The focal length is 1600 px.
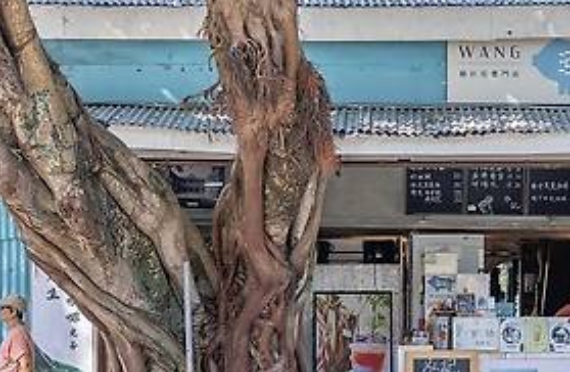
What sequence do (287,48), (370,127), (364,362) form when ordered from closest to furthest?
(287,48), (370,127), (364,362)

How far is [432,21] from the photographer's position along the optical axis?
16141 millimetres

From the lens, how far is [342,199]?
57.0 ft

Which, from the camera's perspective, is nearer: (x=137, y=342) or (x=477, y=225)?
(x=137, y=342)

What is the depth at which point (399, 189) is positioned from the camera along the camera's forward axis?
17.2 metres

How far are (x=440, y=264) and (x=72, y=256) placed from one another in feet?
20.1

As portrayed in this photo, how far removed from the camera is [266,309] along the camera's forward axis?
12.8m

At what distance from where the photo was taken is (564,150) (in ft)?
48.9

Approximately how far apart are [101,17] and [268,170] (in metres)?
4.32

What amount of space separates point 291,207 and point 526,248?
5.96 metres

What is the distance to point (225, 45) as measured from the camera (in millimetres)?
12008

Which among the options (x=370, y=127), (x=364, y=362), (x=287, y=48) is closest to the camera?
(x=287, y=48)

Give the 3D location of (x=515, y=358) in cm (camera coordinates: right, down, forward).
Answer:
(238, 178, 1640)

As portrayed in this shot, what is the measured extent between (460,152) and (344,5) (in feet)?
7.40

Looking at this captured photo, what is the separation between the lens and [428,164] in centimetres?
1667

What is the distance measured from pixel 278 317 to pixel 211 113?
265cm

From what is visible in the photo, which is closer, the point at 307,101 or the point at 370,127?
the point at 307,101

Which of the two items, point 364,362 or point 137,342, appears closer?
point 137,342

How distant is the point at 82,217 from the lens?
11920 mm

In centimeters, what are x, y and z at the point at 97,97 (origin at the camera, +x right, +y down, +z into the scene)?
(-190, -90, 1629)

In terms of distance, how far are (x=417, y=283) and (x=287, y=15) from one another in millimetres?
6044

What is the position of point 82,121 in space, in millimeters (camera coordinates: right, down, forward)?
(-1542, -491, 12301)

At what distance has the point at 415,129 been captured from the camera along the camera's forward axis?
15038 millimetres
